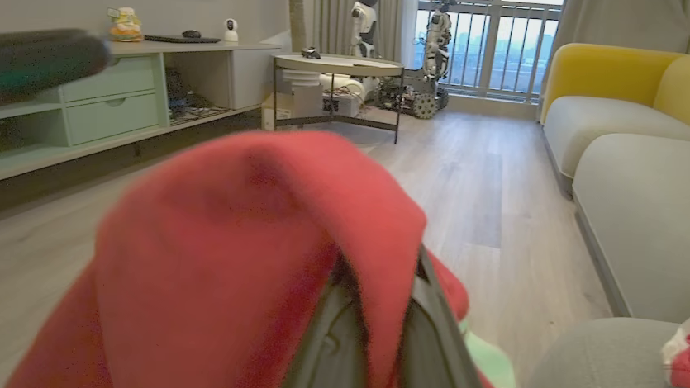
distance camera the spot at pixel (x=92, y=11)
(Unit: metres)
1.84
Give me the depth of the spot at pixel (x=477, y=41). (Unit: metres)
3.74
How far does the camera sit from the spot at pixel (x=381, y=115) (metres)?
3.28
